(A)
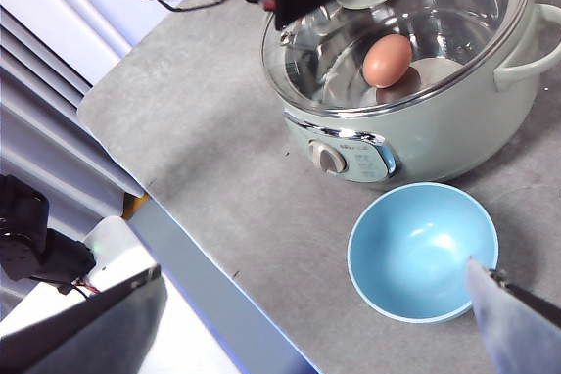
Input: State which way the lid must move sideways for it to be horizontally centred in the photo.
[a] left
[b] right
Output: a
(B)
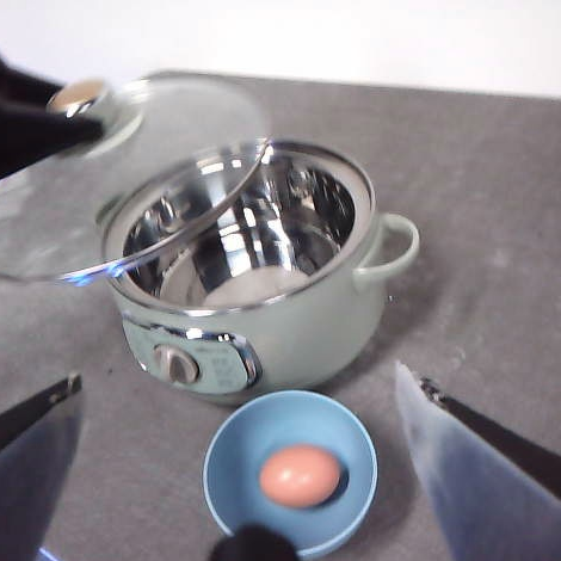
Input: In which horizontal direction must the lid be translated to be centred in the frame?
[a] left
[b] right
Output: b
